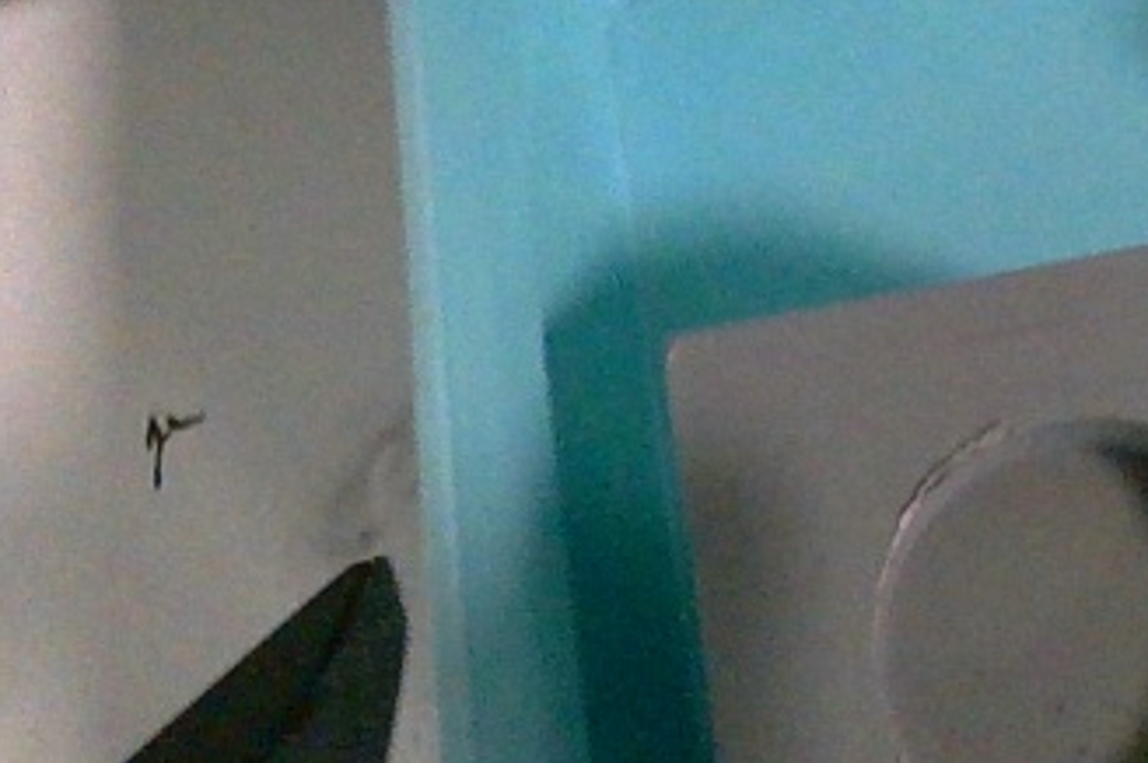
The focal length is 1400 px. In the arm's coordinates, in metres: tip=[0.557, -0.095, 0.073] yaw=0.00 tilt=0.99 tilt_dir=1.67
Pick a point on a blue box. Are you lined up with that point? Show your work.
Blue box: pixel (488, 225)
Where the gripper would land if lowered vertically: (888, 714)
Offset right in the picture ≈ -0.050 m
Offset up in the picture ≈ 0.061 m
Picture right, in the arm's axes = (cos(yaw), sin(yaw)) = (cos(0.00), sin(0.00)) = (1.000, 0.000)
Picture up, in the arm's axes = (-sin(yaw), cos(yaw)) = (0.000, 1.000)
Move = offset right × picture right + offset up × picture up = -0.050 × (1.000, 0.000) + 0.061 × (0.000, 1.000) = (-0.050, 0.061) m
New position = tip + move = (0.557, -0.095) + (-0.050, 0.061) = (0.507, -0.034) m
Distance to move = √((-0.050)² + 0.061²) = 0.079 m
Lined up (within 0.02 m)? 0.079 ≥ 0.02, so no
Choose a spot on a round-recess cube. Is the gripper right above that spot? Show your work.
Round-recess cube: pixel (1104, 659)
Where the gripper would land if lowered vertically: (888, 714)
Offset right in the picture ≈ 0.025 m
Offset up in the picture ≈ 0.007 m
Picture right, in the arm's axes = (cos(yaw), sin(yaw)) = (cos(0.00), sin(0.00)) = (1.000, 0.000)
Picture up, in the arm's axes = (-sin(yaw), cos(yaw)) = (0.000, 1.000)
Move = offset right × picture right + offset up × picture up = 0.025 × (1.000, 0.000) + 0.007 × (0.000, 1.000) = (0.025, 0.007) m
New position = tip + move = (0.557, -0.095) + (0.025, 0.007) = (0.582, -0.088) m
Distance to move = √(0.025² + 0.007²) = 0.026 m
Lined up (within 0.02 m)? 0.026 ≥ 0.02, so no
